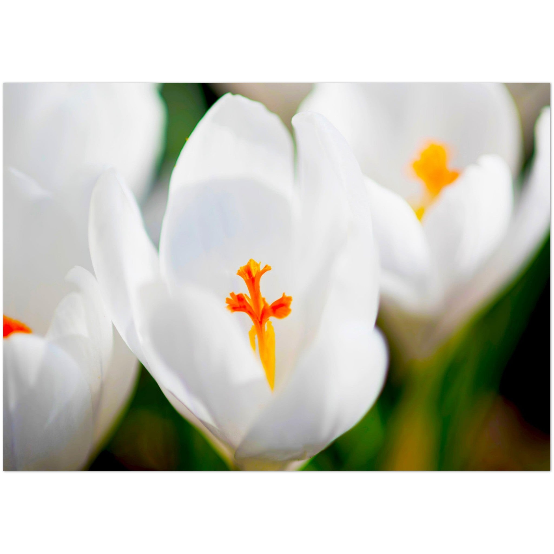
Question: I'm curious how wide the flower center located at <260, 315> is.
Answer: 0.008 meters

